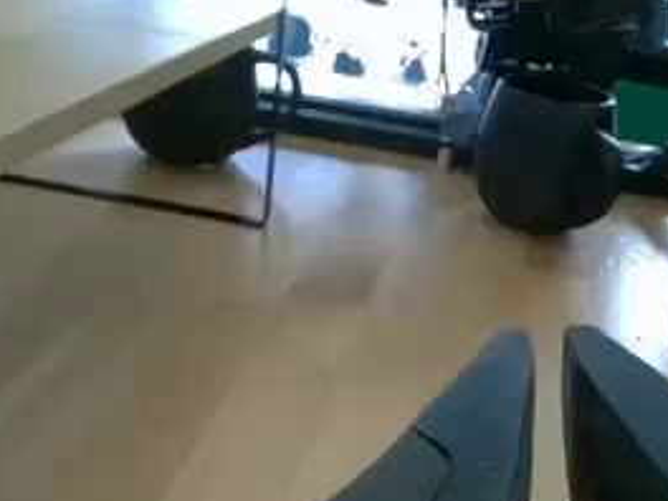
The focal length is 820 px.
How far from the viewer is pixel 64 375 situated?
41.0cm

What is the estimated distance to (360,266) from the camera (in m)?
0.538

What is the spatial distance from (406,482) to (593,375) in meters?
0.030

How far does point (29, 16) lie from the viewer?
0.415 meters

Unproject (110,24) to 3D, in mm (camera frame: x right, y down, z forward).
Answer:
(-108, -113, 422)

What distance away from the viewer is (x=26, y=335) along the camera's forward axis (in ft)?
1.437

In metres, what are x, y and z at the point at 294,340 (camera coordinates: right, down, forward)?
(-0.019, 0.048, 0.452)

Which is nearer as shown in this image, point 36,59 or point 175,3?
point 36,59

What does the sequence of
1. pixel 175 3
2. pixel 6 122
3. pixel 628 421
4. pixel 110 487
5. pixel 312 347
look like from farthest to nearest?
1. pixel 175 3
2. pixel 312 347
3. pixel 110 487
4. pixel 6 122
5. pixel 628 421

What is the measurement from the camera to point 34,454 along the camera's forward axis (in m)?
0.359

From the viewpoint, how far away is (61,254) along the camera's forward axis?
521mm

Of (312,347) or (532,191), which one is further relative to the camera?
(532,191)

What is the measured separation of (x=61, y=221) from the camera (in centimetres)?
56.1

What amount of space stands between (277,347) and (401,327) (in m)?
0.074

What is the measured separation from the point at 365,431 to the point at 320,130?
17.32 inches

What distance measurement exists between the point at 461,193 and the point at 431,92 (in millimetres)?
240

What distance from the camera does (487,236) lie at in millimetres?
605

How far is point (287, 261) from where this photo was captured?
21.12 inches

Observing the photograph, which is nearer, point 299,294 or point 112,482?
point 112,482

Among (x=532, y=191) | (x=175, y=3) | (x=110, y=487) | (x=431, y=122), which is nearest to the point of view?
(x=110, y=487)

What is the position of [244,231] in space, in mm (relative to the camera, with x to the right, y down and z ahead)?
(-58, -13, 570)

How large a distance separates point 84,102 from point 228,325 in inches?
7.25

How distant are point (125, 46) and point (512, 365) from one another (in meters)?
0.330
